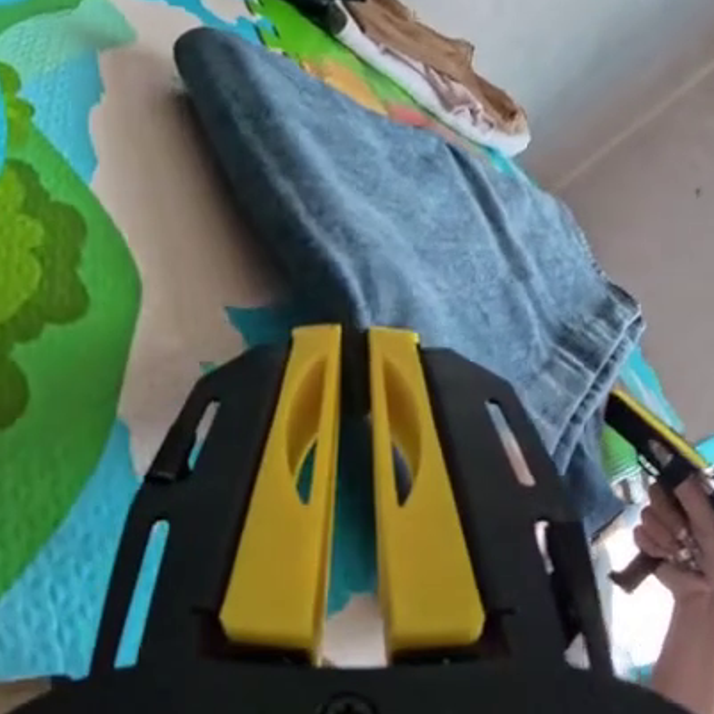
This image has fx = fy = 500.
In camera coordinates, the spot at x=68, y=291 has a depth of 6.7 inches.
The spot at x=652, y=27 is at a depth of 49.3 inches.
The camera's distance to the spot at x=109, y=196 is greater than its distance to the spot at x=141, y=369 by 1.1 inches.
